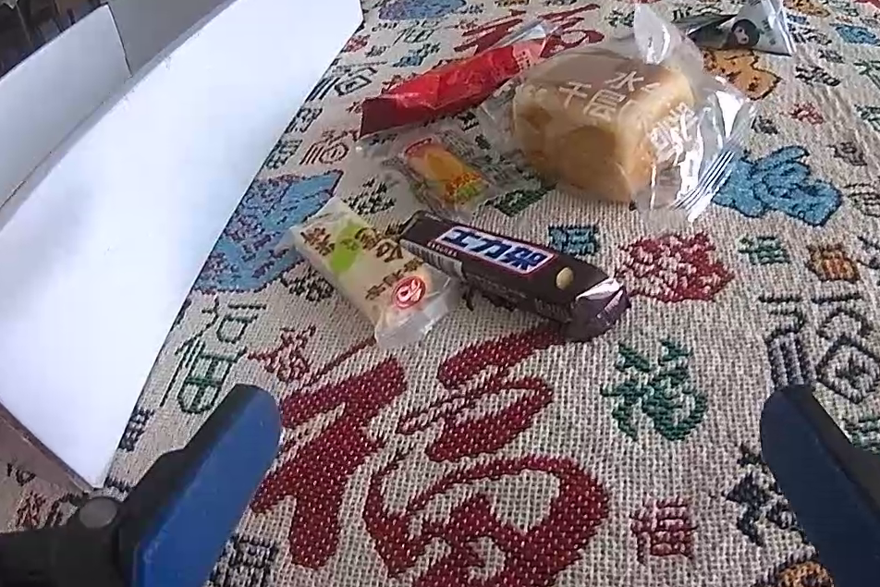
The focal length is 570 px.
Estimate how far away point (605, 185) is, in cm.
26.3
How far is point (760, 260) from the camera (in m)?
0.228
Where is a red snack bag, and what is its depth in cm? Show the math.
Position in the image: (454, 88)
Edge pixels: (360, 130), (546, 45)
Size in pixels = sqrt((546 - 360)**2 + (130 - 45)**2) = 205 px
Physical size ~ 13.0 cm
Distance = focal length * physical size / size in pixels = 570 * 13.0 / 205 = 36.1 cm
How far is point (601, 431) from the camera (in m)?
0.178
